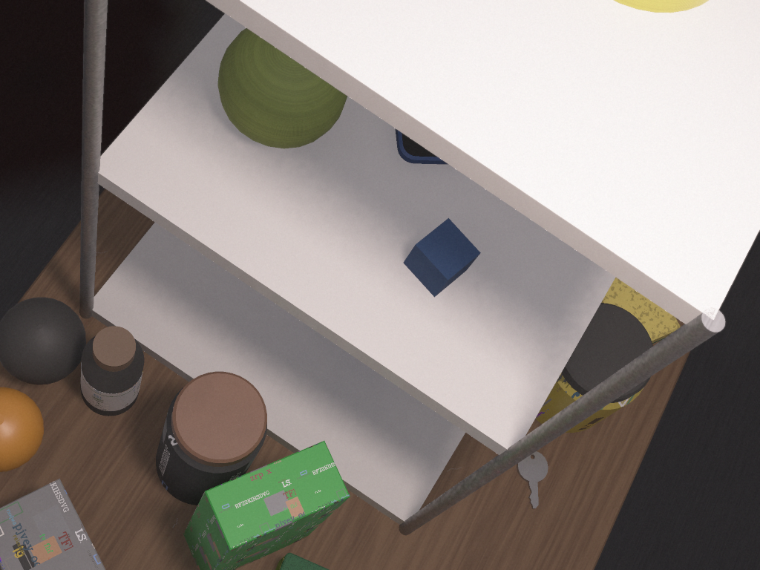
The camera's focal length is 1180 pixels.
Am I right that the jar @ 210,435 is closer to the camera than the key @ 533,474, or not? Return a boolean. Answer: true
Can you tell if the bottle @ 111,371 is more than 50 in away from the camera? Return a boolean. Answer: false
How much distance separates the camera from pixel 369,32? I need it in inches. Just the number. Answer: 19.8
